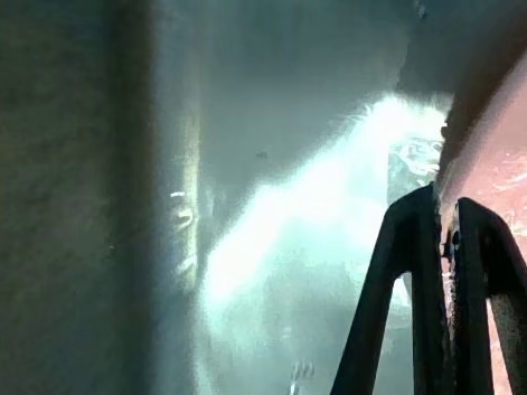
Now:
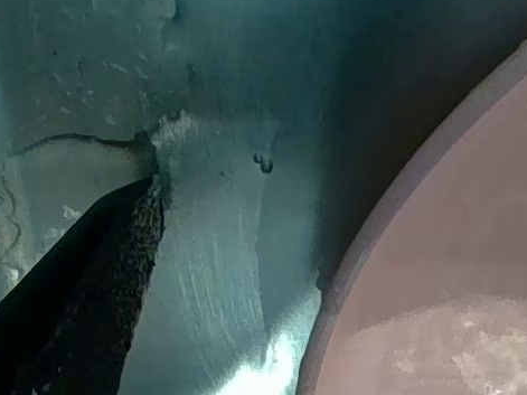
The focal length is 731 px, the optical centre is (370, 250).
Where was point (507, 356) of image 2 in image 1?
out of view
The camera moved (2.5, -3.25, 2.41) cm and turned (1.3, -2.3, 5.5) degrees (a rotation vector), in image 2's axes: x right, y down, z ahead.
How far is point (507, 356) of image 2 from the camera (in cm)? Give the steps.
Same point in image 1: out of view, so can't triangulate
Depth by eye ≈ 12.9 cm
